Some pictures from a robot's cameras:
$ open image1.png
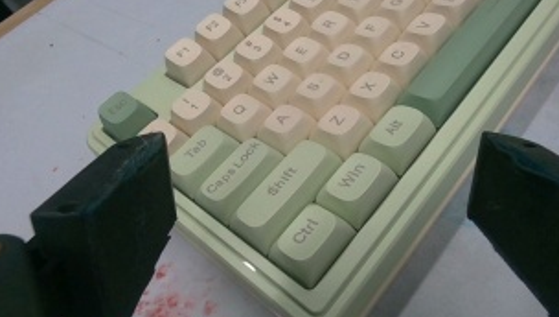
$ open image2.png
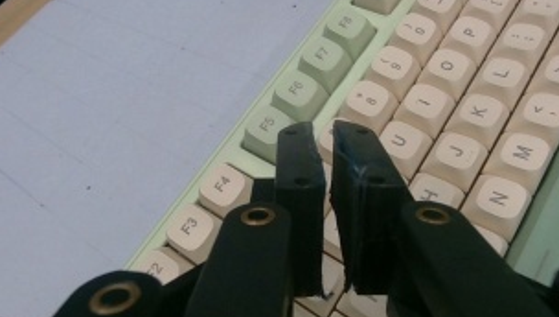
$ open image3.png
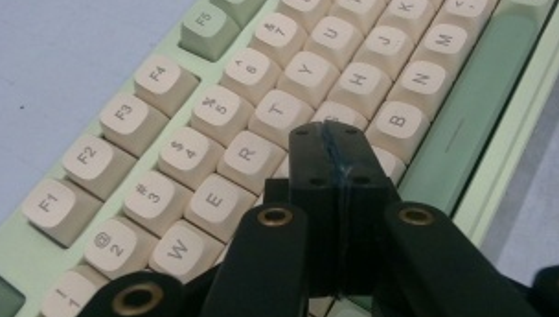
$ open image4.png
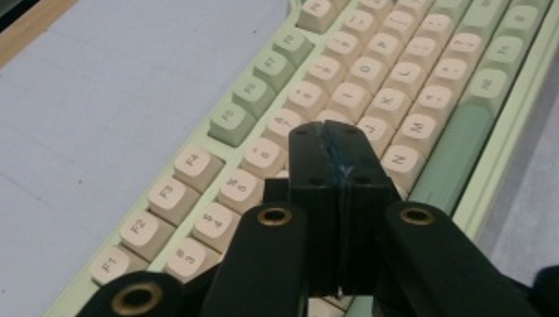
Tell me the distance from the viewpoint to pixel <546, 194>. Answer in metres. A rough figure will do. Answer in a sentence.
The picture puts pixel <546, 194> at a depth of 0.17 metres.
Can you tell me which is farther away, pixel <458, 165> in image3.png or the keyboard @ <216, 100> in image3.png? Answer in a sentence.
Between pixel <458, 165> in image3.png and the keyboard @ <216, 100> in image3.png, the one lying at greater depth is the keyboard @ <216, 100> in image3.png.
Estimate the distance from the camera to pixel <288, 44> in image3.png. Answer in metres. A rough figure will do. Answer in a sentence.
Along the camera's viewing axis, pixel <288, 44> in image3.png is 0.15 metres out.
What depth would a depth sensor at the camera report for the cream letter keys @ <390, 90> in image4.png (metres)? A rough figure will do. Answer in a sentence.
From where the picture was taken, the cream letter keys @ <390, 90> in image4.png is about 0.19 metres away.
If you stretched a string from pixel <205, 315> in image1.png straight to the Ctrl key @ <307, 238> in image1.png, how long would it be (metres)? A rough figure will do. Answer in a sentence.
The distance separating pixel <205, 315> in image1.png and the Ctrl key @ <307, 238> in image1.png is roughly 0.06 metres.
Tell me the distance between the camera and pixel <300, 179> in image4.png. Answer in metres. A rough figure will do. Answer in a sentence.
Pixel <300, 179> in image4.png is at a depth of 0.09 metres.
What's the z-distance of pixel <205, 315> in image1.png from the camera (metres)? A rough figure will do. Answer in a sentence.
Looking through the camera, pixel <205, 315> in image1.png is about 0.14 metres away.
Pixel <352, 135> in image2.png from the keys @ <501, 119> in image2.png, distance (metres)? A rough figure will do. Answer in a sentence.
The distance separating pixel <352, 135> in image2.png and the keys @ <501, 119> in image2.png is roughly 0.07 metres.
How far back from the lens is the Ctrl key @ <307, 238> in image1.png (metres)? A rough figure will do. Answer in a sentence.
The estimated depth of the Ctrl key @ <307, 238> in image1.png from the camera is 0.12 metres.
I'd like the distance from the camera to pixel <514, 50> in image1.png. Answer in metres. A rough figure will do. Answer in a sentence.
The depth of pixel <514, 50> in image1.png is 0.15 metres.
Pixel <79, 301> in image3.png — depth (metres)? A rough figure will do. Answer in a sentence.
Looking through the camera, pixel <79, 301> in image3.png is about 0.12 metres away.
